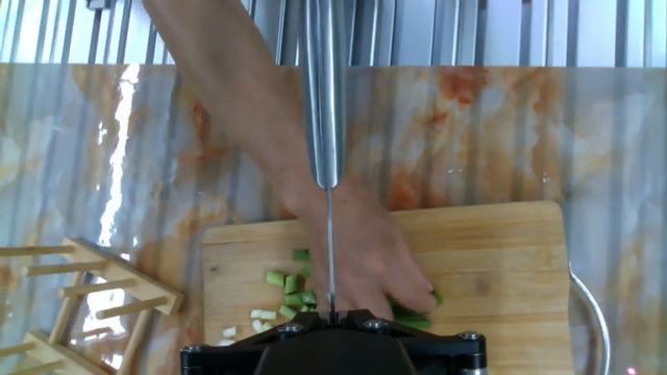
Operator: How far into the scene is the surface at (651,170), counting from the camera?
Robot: About 39.9 centimetres
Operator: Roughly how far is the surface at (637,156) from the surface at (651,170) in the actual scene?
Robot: About 1.6 centimetres
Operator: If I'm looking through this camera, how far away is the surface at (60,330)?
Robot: About 52.7 centimetres
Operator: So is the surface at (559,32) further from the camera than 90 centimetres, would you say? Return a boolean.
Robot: False
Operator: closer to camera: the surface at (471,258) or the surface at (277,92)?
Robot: The surface at (277,92)
